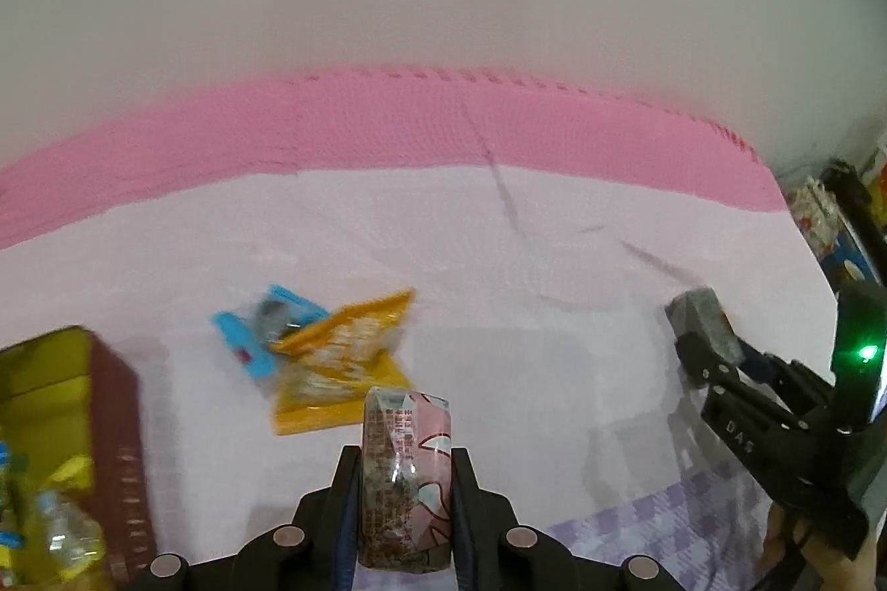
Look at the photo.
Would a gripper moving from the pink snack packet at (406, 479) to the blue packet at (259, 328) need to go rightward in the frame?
no
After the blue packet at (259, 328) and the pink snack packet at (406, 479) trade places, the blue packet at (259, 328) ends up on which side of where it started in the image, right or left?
right
